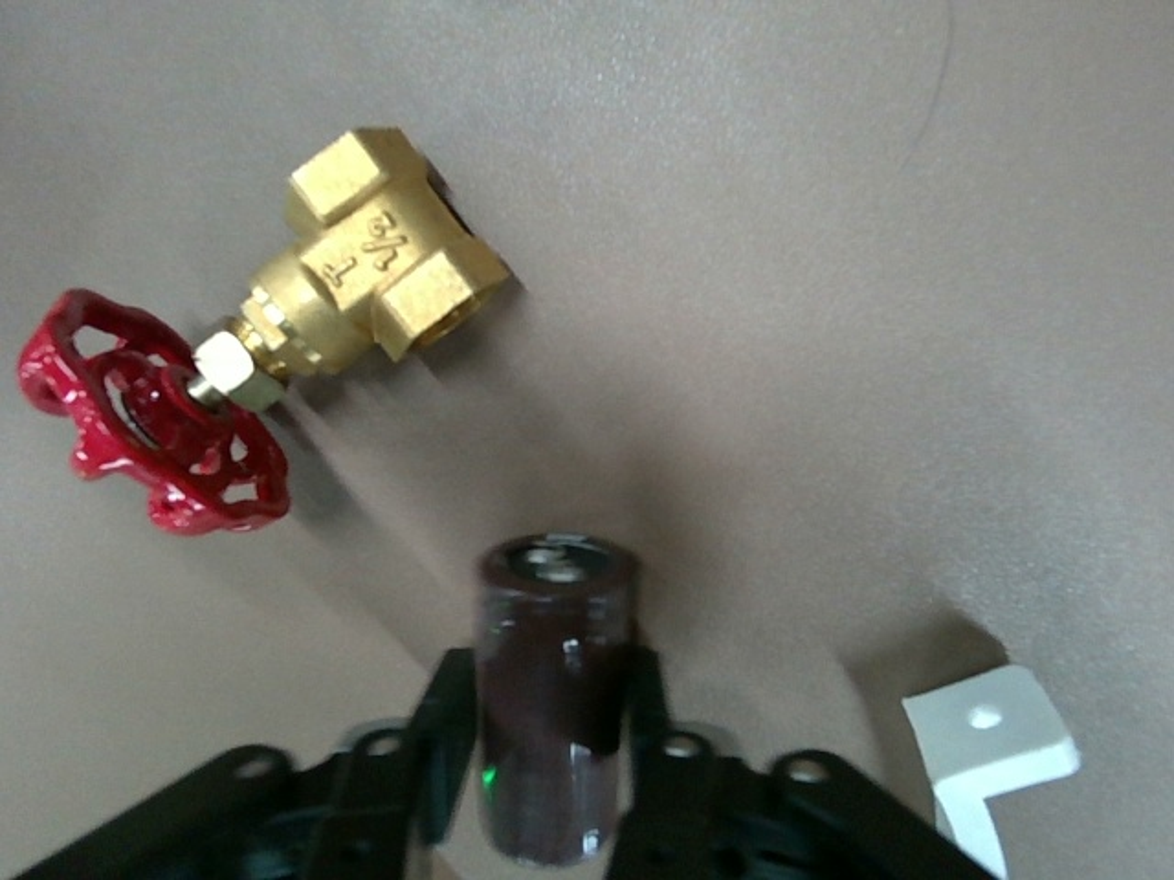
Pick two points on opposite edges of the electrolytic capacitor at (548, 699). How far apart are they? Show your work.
Real size: about 3.0 cm
Opposite edges: (478, 698), (627, 701)
Size in pixels = sqrt((627 - 478)^2 + (701 - 698)^2) = 149 px
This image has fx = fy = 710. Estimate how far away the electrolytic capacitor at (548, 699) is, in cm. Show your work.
Distance from the camera = focal length * real size / size in pixels = 710 * 3.0 / 149 = 14.3 cm
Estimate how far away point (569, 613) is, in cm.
13.1
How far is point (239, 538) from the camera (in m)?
0.17
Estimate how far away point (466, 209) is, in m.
0.14
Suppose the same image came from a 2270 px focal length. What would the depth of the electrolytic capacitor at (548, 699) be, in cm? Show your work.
Distance from the camera = focal length * real size / size in pixels = 2270 * 3.0 / 149 = 45.7 cm
